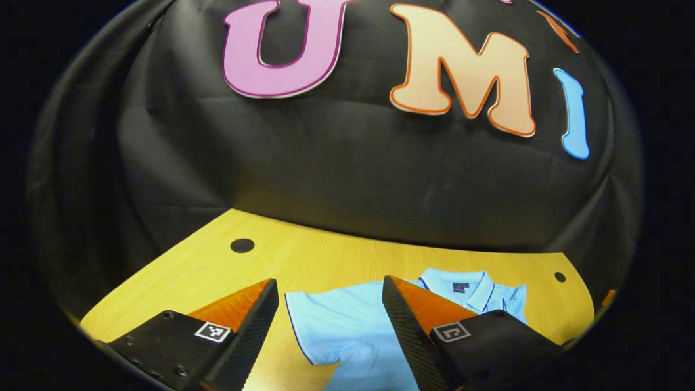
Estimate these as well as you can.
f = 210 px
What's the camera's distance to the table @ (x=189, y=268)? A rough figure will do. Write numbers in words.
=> Twenty-nine centimetres
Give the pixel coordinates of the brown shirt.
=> Not found
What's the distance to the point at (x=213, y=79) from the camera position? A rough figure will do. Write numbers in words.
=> Thirty-one centimetres
